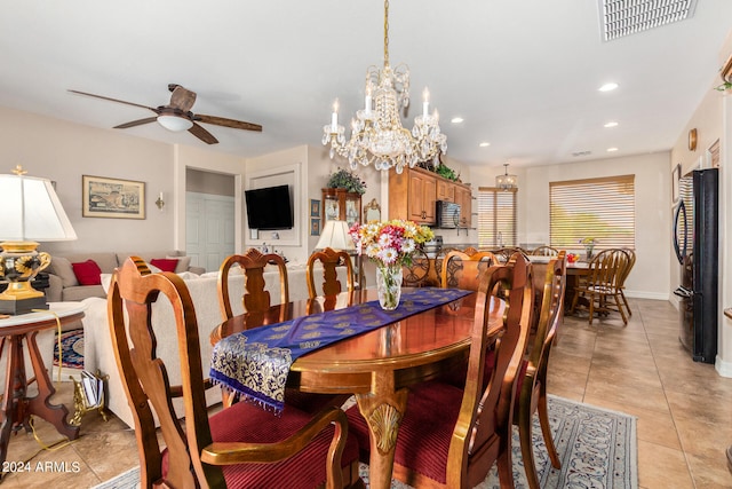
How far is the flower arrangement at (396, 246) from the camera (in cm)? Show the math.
Opposite edges: (350, 236), (433, 232)
Physical size ≈ 37.5 cm
Size in the image = √((433 - 350)² + (236 - 232)²) = 83 px
Focal length ≈ 360 px
Depth = focal length · physical size / size in the image = 360 · 37.5 / 83 = 162.7 cm
